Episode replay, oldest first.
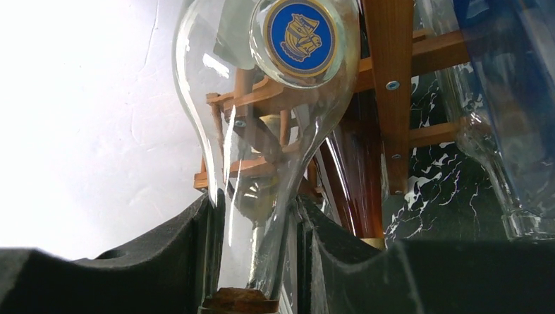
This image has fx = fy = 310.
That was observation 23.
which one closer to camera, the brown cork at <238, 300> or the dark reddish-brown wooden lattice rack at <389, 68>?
The brown cork.

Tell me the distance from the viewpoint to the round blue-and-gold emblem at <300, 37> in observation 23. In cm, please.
About 11.5cm.

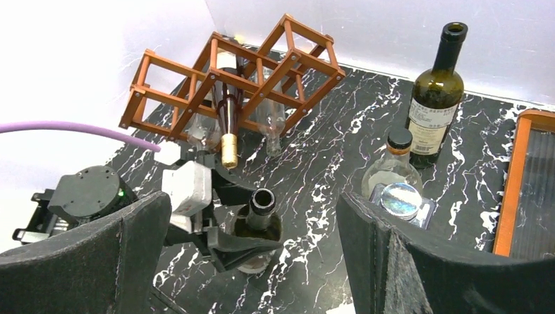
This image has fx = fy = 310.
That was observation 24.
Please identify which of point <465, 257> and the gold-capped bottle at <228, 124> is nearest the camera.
Point <465, 257>.

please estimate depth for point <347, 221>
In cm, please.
About 13.1cm.

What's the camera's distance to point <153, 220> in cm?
About 12.4cm.

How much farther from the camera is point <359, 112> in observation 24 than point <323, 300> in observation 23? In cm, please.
67.3cm.

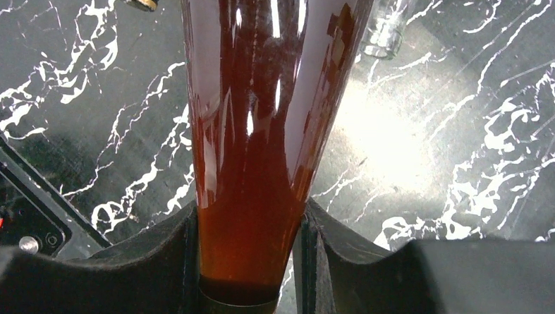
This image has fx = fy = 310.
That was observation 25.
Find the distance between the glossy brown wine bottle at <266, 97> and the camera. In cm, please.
About 8.3cm.

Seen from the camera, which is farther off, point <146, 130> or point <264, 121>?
Point <146, 130>.

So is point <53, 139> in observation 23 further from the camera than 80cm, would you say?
No.

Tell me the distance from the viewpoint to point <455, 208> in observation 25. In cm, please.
About 26.8cm.

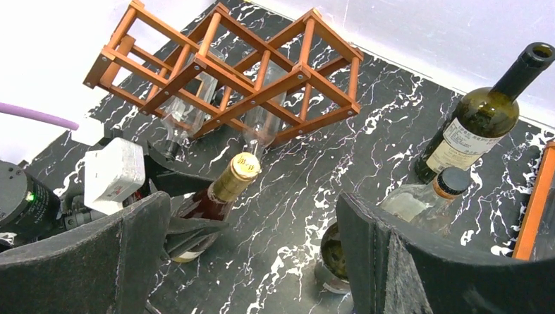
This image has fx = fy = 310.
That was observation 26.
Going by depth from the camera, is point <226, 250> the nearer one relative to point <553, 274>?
No.

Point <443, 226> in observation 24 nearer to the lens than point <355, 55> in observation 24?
Yes.

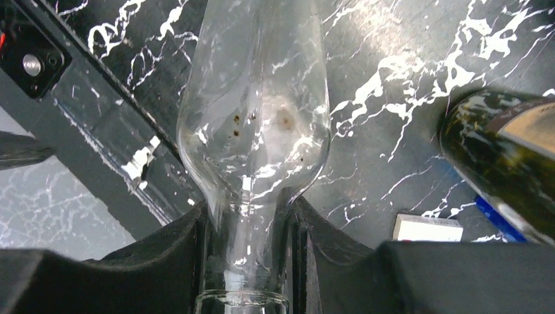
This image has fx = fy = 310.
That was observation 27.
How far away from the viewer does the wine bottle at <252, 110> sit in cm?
About 11.0cm.

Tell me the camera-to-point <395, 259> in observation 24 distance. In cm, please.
About 8.5cm.

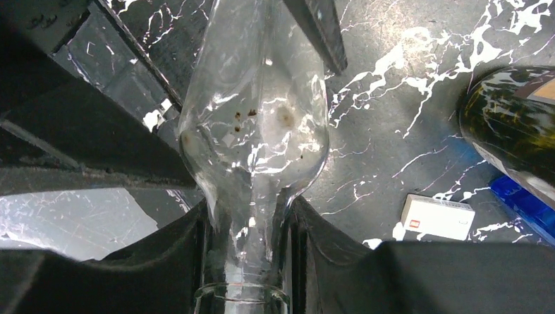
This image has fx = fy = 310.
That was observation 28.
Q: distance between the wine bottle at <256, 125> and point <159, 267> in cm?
About 6.3cm.

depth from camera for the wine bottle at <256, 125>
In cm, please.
About 11.1cm.

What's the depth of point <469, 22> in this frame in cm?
About 24.1cm.

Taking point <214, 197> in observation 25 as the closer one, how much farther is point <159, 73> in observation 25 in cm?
About 17.4cm.

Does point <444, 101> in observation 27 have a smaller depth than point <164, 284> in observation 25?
No.

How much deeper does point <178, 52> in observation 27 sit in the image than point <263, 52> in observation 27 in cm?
About 17.5cm.

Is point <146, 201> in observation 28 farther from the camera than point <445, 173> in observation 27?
Yes.

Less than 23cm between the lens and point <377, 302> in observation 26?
Yes.

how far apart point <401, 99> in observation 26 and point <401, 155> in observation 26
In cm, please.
About 14.0cm.

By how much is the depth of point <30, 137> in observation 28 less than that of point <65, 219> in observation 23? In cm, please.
50.4cm.

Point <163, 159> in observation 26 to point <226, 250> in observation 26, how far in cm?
About 26.1cm.

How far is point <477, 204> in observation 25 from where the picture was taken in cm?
About 26.6cm.

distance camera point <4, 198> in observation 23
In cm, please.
About 53.7cm.

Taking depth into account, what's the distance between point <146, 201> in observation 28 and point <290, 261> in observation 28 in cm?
About 29.6cm.

